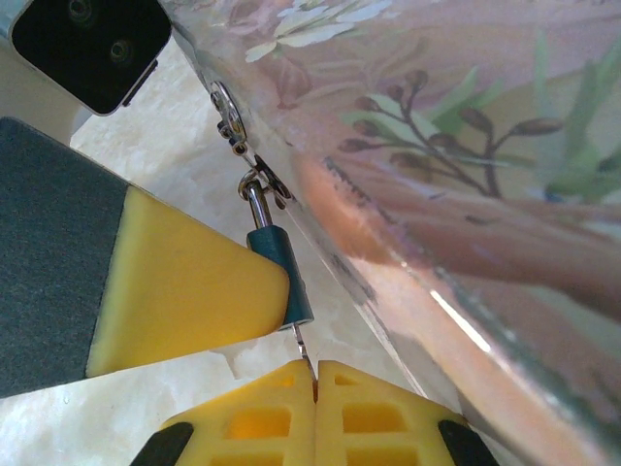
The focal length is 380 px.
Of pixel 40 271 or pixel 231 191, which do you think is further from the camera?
pixel 231 191

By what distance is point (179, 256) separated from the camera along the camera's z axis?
7.4cm

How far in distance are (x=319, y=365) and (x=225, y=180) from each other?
217 mm

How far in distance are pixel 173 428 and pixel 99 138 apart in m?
0.52

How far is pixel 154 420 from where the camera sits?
0.636ft

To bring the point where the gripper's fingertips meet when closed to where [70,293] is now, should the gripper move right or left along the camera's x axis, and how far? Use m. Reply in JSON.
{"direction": "left", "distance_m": 0.044}

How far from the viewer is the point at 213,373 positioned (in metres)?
0.19

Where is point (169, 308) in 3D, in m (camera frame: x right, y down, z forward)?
(-0.027, 0.013, 0.072)

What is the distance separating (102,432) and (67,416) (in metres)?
0.04

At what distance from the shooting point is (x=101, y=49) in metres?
0.12

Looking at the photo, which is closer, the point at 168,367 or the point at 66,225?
the point at 66,225

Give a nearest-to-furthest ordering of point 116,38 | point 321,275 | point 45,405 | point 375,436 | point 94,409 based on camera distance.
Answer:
point 375,436
point 116,38
point 321,275
point 94,409
point 45,405

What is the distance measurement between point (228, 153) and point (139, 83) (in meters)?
0.17

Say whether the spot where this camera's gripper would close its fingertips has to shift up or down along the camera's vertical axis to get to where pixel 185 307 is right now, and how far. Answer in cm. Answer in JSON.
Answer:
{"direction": "up", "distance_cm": 2.2}

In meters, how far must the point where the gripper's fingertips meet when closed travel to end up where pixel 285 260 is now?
0.03

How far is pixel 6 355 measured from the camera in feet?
0.22

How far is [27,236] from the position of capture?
7.0 centimetres

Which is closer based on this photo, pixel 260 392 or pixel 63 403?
pixel 260 392

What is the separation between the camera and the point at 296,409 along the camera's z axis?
0.223 feet

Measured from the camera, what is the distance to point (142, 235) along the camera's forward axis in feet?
0.23

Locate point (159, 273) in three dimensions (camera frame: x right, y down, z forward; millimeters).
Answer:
(-28, 7, 71)

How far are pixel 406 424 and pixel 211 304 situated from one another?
0.04 meters

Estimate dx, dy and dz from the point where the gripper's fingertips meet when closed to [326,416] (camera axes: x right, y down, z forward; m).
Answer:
(0.002, -0.005, -0.028)

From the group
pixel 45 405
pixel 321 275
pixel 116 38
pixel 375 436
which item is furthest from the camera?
pixel 45 405

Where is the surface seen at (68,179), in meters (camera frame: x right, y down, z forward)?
(-0.046, -0.011, 0.072)

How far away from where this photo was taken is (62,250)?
0.07 m
